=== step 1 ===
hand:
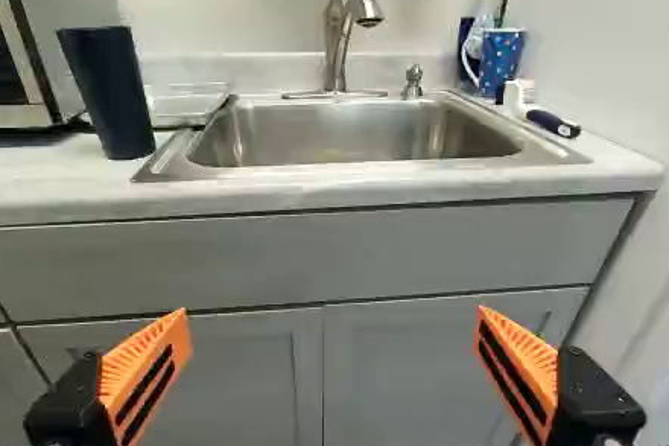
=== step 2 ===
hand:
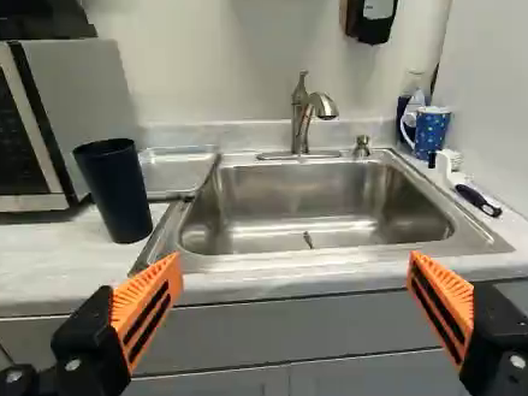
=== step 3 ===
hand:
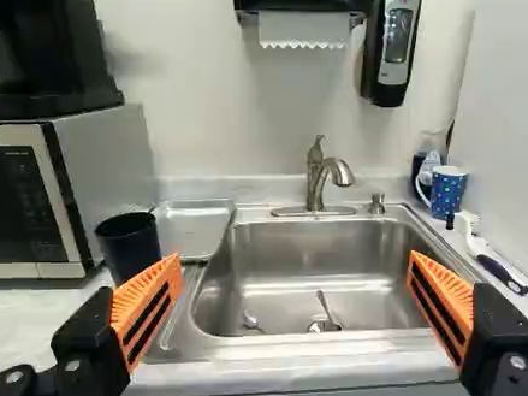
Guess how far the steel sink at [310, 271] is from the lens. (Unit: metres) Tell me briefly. Maybe 0.882 m.
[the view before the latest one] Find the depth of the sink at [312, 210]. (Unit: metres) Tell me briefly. 0.903 m, roughly.
